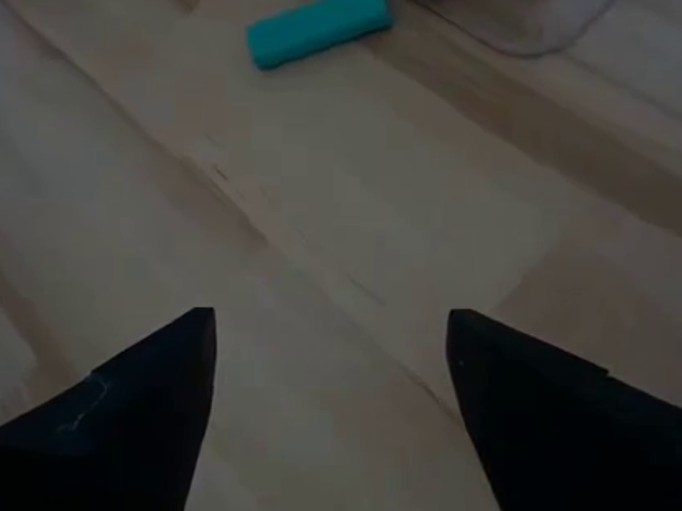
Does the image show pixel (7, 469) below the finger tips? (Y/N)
Y.
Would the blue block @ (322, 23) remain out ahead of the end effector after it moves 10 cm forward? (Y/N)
Y.
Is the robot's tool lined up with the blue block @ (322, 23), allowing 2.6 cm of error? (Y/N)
N.
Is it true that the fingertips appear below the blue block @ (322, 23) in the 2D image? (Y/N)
Y.
